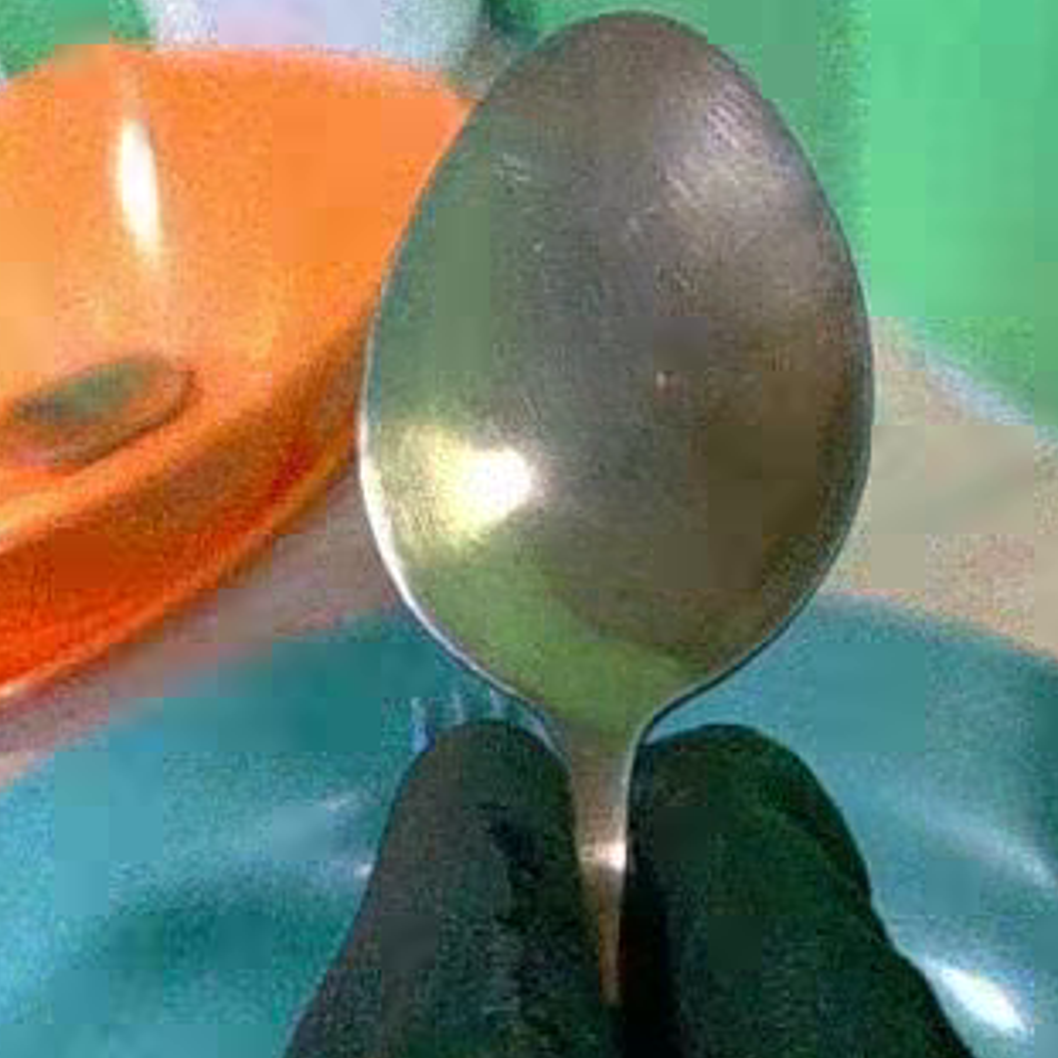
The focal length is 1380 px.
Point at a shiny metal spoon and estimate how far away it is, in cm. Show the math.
Location: (617, 392)
Edge pixels: (367, 344), (818, 590)
Apparent size = √((818 - 367)² + (590 - 344)²) = 514 px
Actual size ≈ 4.2 cm
Distance = focal length × actual size / apparent size = 1380 × 4.2 / 514 = 11.3 cm
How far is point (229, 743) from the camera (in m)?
0.201
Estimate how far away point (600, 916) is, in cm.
9.3
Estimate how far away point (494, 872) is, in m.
0.075
